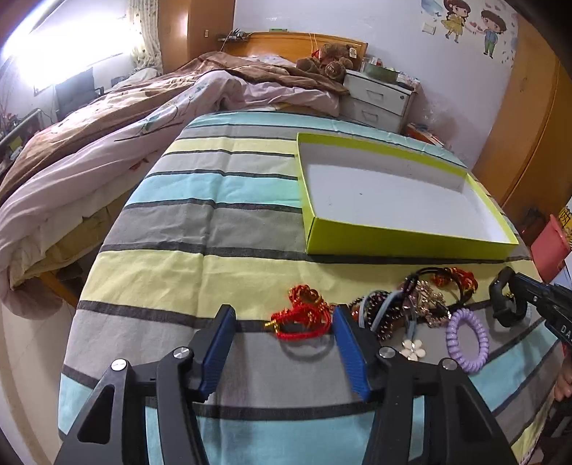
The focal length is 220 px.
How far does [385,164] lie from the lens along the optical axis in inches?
10.38

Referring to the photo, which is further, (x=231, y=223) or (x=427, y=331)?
(x=231, y=223)

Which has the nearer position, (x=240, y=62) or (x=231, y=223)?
(x=231, y=223)

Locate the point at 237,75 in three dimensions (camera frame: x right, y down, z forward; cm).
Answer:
(-20.0, -65.9, 74.9)

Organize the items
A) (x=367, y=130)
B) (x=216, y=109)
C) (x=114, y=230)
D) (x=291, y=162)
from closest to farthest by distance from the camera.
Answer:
(x=114, y=230) < (x=291, y=162) < (x=367, y=130) < (x=216, y=109)

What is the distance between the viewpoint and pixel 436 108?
1.126 meters

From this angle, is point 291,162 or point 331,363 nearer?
point 331,363

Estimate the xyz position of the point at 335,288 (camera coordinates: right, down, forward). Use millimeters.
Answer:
(33, 37, 143)

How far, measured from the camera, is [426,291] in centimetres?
13.3

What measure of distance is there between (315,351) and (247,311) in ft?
0.152

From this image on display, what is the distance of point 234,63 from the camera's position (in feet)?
4.481

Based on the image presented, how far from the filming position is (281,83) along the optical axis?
90.2cm

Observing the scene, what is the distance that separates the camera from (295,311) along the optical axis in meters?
0.122

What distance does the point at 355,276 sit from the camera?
0.151 meters

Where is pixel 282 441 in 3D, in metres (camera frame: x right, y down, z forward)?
(-0.002, 0.103, 0.074)

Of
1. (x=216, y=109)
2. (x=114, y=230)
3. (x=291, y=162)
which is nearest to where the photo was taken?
(x=114, y=230)

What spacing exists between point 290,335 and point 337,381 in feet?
0.128

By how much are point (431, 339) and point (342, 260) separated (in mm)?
91

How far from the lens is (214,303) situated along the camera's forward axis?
0.411 feet

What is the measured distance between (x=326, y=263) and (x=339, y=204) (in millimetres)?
69

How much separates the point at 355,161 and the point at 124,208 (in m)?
0.264

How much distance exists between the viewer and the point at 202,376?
2.31 inches

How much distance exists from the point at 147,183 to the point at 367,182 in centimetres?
23.9
